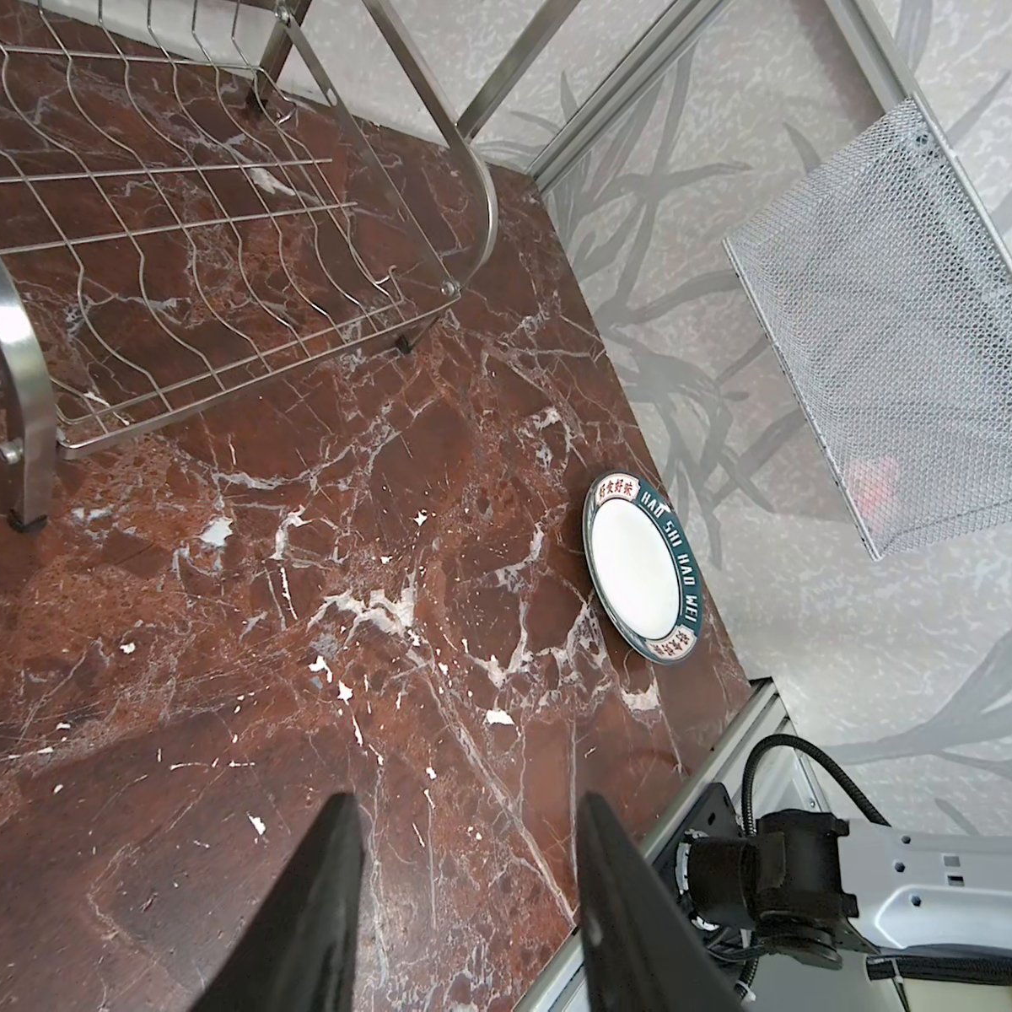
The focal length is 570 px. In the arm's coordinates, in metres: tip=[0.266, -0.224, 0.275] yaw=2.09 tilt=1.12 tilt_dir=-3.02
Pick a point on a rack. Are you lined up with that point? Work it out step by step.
Rack: pixel (173, 237)
Where the gripper would land if lowered straight down: (122, 846)
Offset right in the image ~ -0.065 m (as if seen from straight overhead; perspective puts the point's pixel right of the landing spot)
Offset up in the image ~ 0.349 m
Image right, in the arm's axes = (cos(yaw), sin(yaw)) = (cos(2.09), sin(2.09)) = (-0.496, 0.868)
Image up, in the arm's axes = (-sin(yaw), cos(yaw)) = (-0.868, -0.496)
Move = offset right * image right + offset up * image up = -0.065 * (-0.496, 0.868) + 0.349 * (-0.868, -0.496) = (-0.271, -0.230) m
Target = tip + move = (0.266, -0.224) + (-0.271, -0.230) = (-0.005, -0.454) m
Length of the move = sqrt((-0.271)**2 + (-0.230)**2) = 0.355 m
Lined up (within 0.02 m)? 0.355 >= 0.02, so no
